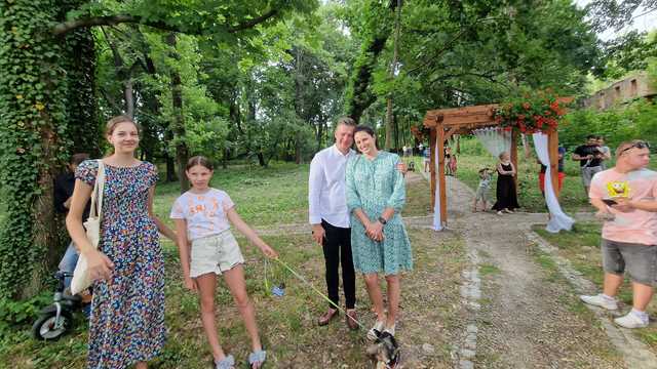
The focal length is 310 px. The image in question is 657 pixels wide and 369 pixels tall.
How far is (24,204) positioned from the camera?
3.44 meters

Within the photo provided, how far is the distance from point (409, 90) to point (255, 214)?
679 centimetres

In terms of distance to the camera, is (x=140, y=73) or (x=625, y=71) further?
(x=140, y=73)

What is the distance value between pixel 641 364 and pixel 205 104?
44.2 ft

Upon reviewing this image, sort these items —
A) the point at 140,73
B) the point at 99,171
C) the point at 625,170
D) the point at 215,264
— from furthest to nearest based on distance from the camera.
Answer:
the point at 140,73
the point at 625,170
the point at 215,264
the point at 99,171

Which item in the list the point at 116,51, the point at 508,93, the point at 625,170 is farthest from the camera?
the point at 508,93

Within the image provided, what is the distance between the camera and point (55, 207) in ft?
11.9

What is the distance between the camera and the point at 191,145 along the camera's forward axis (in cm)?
1301

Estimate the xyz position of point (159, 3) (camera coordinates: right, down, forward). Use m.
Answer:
(-1.84, -1.98, 3.37)

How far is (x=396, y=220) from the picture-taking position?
3.00m

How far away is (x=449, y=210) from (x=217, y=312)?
26.8 feet

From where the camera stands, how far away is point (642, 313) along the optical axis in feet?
10.9

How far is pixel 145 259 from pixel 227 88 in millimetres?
26933

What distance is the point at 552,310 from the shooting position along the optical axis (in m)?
3.81

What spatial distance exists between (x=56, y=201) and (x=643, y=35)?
1654 cm

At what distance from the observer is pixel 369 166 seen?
9.82 feet

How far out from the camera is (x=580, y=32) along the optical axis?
10.1m

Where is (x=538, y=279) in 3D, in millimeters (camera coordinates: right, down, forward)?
(3202, 1449, 4715)

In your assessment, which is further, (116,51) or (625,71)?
(625,71)

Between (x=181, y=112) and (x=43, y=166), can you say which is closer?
(x=43, y=166)

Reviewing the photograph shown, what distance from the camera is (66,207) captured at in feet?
11.4

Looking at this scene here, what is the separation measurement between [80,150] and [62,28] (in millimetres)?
1534

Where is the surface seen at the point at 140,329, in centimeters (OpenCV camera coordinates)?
(-145, 112, 238)
